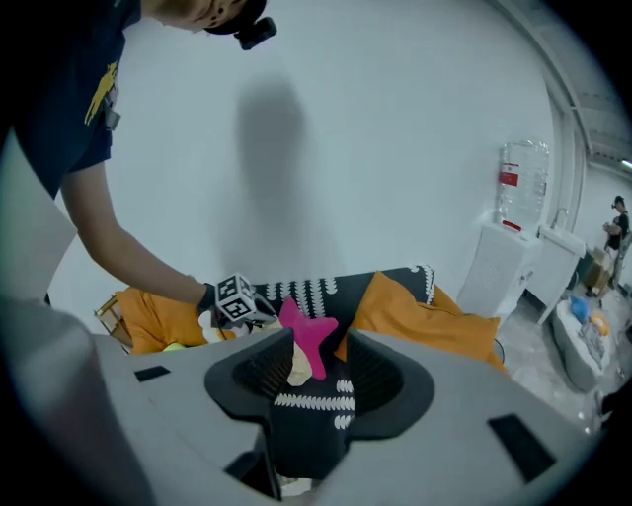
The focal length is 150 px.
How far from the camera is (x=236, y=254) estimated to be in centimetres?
63.5

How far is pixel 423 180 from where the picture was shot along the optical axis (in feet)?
1.657

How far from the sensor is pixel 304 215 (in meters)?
0.571

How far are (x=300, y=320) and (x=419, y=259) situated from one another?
640 mm

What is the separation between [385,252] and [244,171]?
2.226ft

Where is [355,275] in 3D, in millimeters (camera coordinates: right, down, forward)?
(180, 113, 679)

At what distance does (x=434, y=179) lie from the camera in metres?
0.499

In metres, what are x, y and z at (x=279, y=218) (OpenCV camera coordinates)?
(-0.149, -0.128, 0.573)

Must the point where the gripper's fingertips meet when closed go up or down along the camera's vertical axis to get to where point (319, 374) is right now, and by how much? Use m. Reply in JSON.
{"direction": "down", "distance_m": 0.458}

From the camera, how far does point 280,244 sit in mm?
618

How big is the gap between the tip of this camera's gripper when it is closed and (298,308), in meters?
0.576

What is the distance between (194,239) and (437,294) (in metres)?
1.226

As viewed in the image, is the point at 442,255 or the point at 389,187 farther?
the point at 442,255

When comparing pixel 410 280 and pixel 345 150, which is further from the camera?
pixel 410 280

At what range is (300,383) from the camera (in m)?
0.493

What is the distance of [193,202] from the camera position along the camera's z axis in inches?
20.50

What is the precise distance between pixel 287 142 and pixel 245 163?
174 mm

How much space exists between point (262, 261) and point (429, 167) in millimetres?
825

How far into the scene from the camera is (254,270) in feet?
2.185

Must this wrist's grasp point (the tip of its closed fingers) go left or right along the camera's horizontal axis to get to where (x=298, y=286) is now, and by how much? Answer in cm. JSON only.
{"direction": "left", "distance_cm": 7.9}

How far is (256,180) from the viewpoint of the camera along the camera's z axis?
50.5 cm

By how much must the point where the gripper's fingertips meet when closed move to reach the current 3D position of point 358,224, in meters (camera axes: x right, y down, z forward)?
(0.177, -0.160, 0.484)

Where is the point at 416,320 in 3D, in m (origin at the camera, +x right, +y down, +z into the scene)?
(0.363, 0.256, 0.459)

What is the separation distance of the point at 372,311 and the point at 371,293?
0.271 feet

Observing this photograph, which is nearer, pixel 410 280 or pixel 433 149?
pixel 433 149
